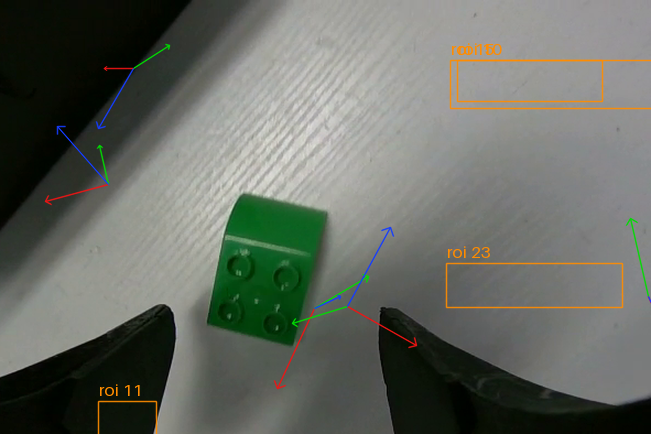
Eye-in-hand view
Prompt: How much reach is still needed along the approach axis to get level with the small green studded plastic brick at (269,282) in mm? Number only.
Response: 8

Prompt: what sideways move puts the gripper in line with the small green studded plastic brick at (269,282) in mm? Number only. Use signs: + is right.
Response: -2

